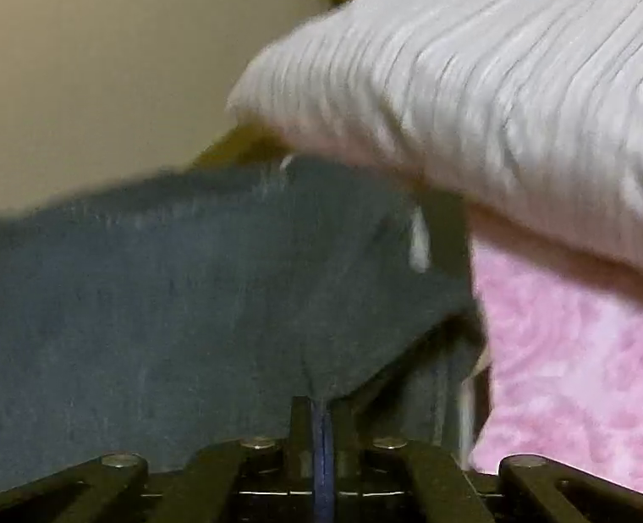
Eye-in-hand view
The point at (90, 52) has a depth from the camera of 1.2 m.
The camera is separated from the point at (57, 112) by 1.2 m.
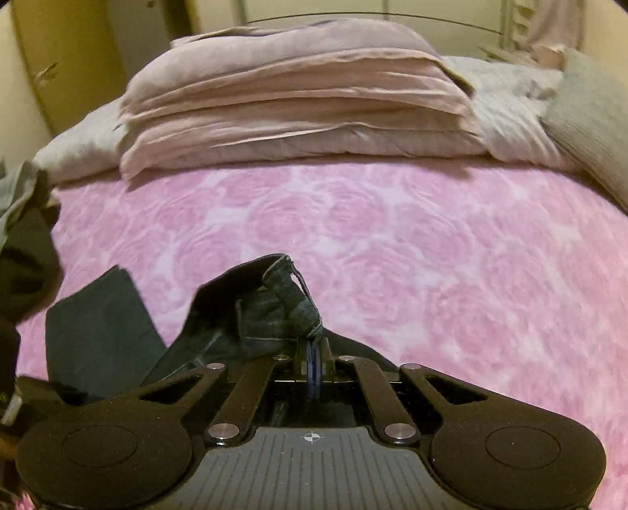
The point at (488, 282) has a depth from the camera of 0.3 m.
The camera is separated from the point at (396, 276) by 0.3 m.
